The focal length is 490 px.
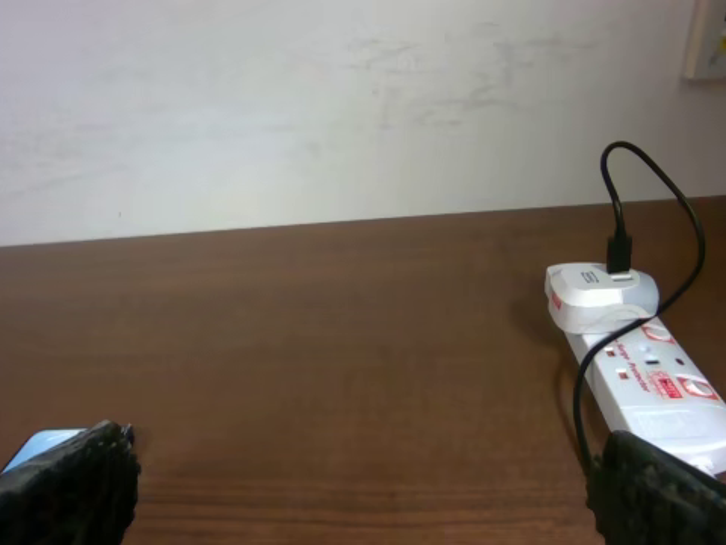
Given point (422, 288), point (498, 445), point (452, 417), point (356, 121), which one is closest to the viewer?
point (498, 445)

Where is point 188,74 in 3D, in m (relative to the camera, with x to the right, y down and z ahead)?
(-0.196, -0.222, 0.551)

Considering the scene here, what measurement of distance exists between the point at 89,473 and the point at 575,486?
0.875 feet

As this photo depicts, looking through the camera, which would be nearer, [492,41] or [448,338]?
[448,338]

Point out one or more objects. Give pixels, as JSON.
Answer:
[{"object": "cable", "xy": [684, 202]}]

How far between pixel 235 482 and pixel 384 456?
93mm

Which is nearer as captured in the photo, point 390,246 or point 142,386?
point 142,386

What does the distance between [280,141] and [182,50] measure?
14.2 cm

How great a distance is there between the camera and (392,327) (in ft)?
1.380

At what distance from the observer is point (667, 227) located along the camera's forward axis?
52.9cm

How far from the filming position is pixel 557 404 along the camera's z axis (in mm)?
326

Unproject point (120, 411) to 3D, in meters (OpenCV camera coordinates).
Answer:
(-0.180, 0.103, 0.364)

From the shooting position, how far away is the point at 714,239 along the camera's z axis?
497mm

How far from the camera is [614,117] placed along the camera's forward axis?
55.0 centimetres

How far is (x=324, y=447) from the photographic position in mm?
315

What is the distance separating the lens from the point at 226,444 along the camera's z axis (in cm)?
32.5

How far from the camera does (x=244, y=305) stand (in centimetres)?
47.8

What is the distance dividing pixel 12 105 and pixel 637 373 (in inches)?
27.55
